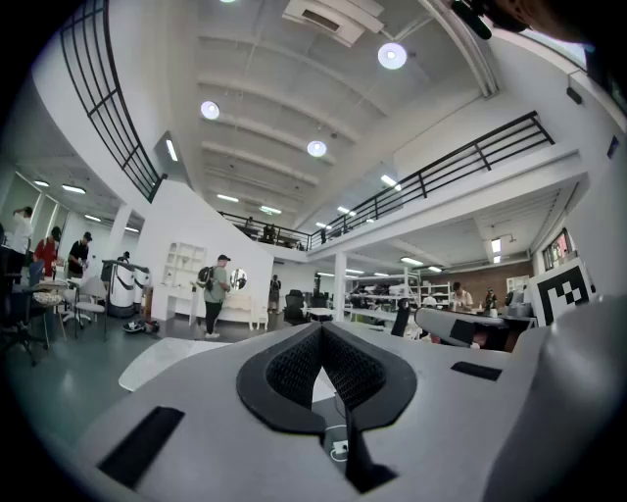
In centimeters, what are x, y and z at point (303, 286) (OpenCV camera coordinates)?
(-77.4, 192.2, 761.4)

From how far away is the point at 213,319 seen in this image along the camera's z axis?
9.196 ft

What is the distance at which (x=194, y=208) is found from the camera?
360.3 cm

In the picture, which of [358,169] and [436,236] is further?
[358,169]

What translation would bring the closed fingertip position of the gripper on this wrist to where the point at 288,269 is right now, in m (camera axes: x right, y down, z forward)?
(-1.491, 0.903, 7.228)

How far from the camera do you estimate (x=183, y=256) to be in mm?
3285

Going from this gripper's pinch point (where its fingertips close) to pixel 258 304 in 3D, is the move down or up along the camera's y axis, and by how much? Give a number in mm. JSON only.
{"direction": "down", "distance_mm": 1589}

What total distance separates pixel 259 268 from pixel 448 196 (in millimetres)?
5160

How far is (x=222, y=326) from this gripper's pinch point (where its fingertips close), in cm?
449.8

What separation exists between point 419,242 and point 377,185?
4.350 metres

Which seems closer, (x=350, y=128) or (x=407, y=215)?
(x=407, y=215)

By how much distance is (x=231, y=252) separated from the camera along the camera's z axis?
4050mm

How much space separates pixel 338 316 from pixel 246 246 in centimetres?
350.8

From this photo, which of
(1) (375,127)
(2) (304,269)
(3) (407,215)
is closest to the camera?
(3) (407,215)

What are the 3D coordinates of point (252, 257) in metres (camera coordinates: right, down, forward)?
(-2.029, 0.222, 4.353)

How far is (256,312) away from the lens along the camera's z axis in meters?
4.024

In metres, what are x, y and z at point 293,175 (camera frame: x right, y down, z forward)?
(-1.218, -3.683, 6.851)

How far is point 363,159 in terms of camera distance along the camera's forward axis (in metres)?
4.726

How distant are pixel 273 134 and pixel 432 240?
262.53 inches

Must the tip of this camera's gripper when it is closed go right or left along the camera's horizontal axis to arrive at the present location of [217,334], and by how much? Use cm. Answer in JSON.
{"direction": "left", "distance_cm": 226.7}

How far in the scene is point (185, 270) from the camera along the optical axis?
326.8 centimetres

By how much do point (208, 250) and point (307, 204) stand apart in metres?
5.903

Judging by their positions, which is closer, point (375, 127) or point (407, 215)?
point (407, 215)

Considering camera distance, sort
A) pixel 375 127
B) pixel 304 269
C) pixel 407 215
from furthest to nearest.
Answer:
pixel 304 269, pixel 375 127, pixel 407 215

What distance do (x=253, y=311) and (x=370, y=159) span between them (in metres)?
6.077

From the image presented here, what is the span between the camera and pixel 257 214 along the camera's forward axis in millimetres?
9996

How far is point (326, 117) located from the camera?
13.555ft
